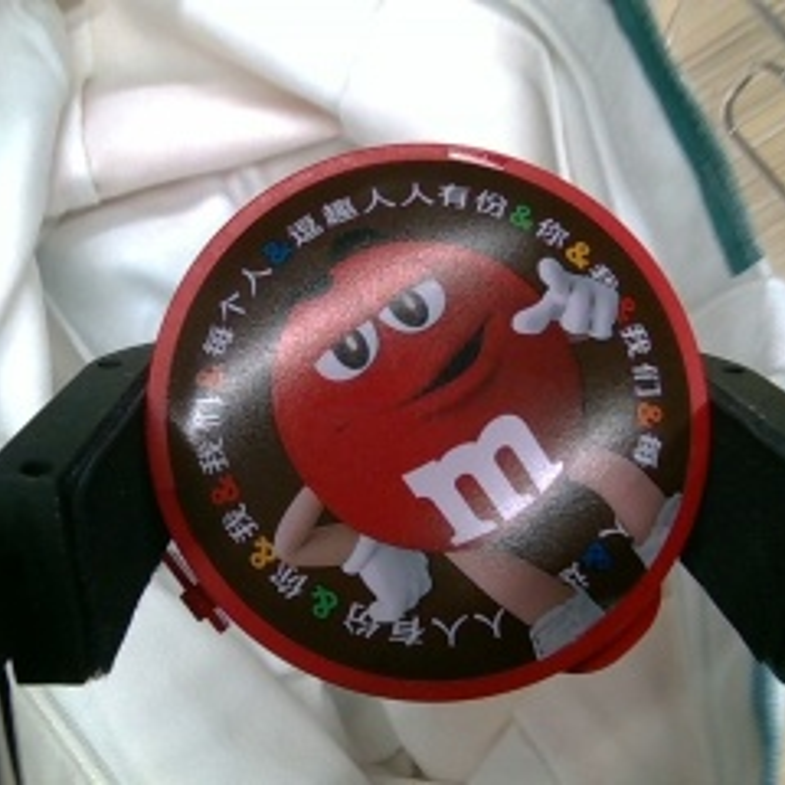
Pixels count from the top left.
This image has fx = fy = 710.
- Do you know how wide the round red candy tin is?
A) 6.4cm
B) 3.0cm
- A
- Which of the two, the round red candy tin or the white tote bag, is further from the camera?
A) the round red candy tin
B) the white tote bag
- B
